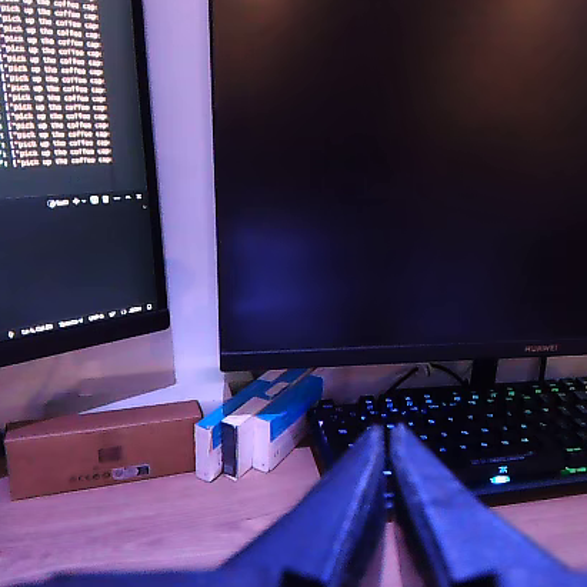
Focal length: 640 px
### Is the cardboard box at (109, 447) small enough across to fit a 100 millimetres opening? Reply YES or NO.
YES.

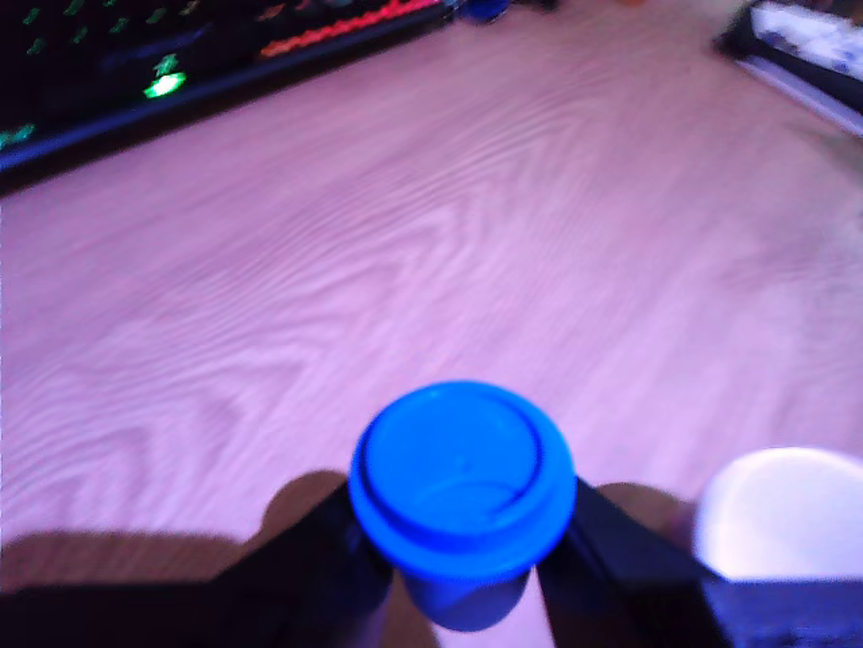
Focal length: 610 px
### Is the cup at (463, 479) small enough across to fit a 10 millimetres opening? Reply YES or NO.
NO.

